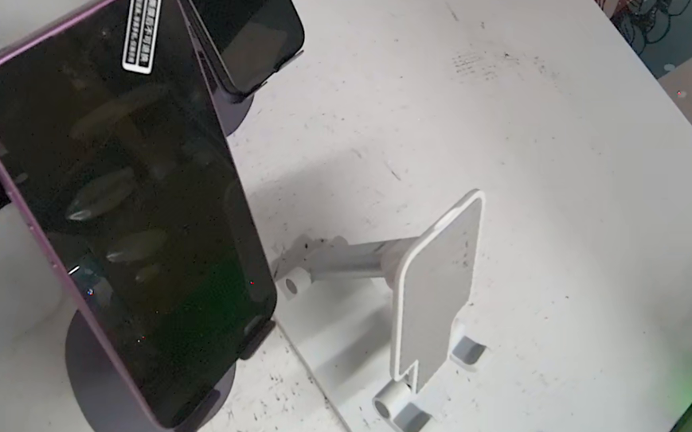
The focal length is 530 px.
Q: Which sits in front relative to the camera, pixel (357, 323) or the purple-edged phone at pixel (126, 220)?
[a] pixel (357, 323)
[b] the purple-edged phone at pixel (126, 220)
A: [b]
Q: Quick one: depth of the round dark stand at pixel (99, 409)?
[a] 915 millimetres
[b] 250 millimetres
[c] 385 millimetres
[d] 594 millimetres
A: [b]
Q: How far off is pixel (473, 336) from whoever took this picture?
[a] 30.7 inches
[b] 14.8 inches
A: [b]
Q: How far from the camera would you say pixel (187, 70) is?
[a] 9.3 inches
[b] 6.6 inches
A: [b]
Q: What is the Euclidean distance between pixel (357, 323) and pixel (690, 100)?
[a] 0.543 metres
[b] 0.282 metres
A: [a]
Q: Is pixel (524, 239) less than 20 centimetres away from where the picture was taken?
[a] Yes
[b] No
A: [b]
